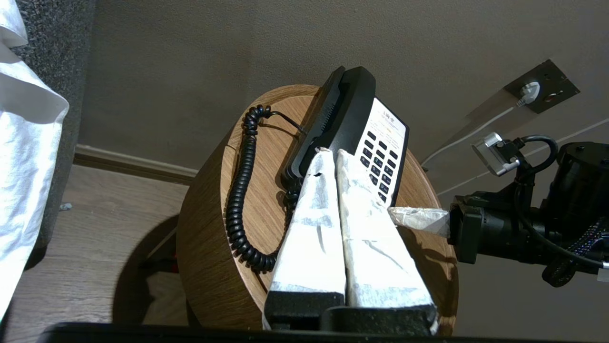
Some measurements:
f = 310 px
[request] is the camera less than 50 cm away from the handset at pixel [343, 114]
[reply] Yep
[request] Check: pixel [68, 193] nearer than 36 cm to camera?
[reply] Nope
